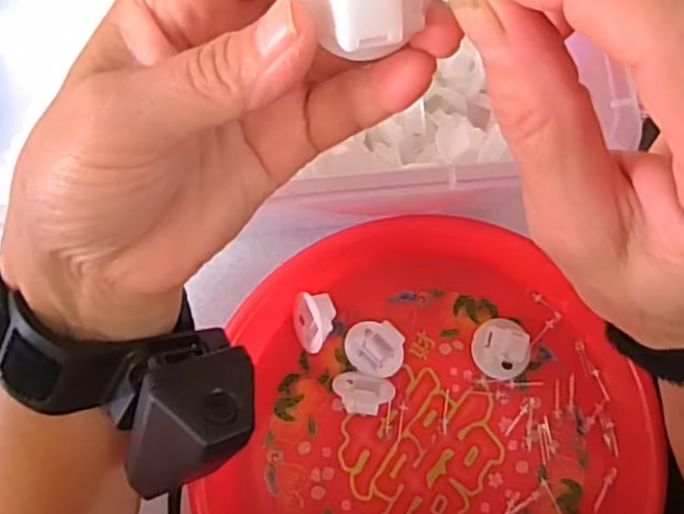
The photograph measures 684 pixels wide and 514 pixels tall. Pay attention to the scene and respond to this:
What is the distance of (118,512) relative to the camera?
29.9 centimetres

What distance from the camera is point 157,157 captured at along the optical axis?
0.17 metres

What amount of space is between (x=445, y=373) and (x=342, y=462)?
7.4 centimetres

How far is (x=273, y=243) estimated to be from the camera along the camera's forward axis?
15.37 inches

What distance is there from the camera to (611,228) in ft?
0.47

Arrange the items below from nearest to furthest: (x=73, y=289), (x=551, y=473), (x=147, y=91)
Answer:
(x=147, y=91)
(x=73, y=289)
(x=551, y=473)

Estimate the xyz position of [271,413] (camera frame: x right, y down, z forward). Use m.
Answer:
(-0.038, 0.086, 0.371)

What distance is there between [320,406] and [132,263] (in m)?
0.19

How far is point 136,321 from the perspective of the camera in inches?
8.75

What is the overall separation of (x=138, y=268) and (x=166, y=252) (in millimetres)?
10

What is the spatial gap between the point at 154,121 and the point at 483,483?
0.911ft

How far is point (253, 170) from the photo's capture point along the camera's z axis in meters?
0.20

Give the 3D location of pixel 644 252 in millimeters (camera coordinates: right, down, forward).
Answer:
(68, -1, 141)

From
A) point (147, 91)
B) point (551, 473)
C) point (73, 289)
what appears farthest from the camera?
point (551, 473)

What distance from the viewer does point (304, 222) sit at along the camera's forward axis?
0.39 m

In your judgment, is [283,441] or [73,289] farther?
[283,441]

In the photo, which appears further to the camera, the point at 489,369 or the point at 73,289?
the point at 489,369

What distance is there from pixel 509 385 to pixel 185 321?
0.641ft

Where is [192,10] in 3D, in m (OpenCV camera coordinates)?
(-0.039, -0.066, 0.176)

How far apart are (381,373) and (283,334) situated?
0.196 feet

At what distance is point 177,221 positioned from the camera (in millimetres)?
199

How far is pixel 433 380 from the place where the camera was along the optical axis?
36.6cm
